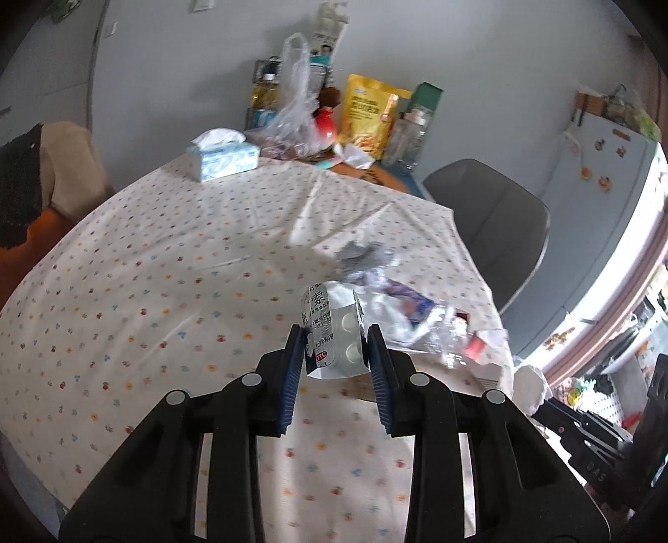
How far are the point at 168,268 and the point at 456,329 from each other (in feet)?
1.096

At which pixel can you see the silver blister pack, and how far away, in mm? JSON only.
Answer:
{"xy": [334, 338], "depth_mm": 114}

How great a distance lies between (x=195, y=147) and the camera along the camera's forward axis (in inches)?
16.30

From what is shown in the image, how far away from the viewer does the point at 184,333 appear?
0.204m

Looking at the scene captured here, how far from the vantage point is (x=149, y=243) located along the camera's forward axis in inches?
10.87

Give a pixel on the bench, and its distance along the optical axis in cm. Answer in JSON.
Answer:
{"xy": [175, 259], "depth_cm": 26.8}

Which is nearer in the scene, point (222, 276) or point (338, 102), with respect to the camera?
point (222, 276)

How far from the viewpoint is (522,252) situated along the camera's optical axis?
23.72 inches

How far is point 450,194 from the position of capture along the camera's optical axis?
2.541ft

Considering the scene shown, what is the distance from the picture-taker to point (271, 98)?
0.634 m

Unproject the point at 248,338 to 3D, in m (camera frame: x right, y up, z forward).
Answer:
(-0.079, -0.066, 0.221)

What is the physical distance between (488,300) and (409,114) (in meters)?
0.651

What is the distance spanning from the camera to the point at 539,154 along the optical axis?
0.837 m

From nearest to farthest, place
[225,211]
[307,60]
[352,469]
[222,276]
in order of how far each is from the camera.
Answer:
[352,469], [222,276], [225,211], [307,60]

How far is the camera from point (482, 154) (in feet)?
3.010

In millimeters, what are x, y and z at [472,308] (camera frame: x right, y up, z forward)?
(205, -61, 337)

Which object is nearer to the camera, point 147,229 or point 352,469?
point 352,469

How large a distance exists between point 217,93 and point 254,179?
0.780 meters

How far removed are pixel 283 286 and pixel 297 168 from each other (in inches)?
14.91
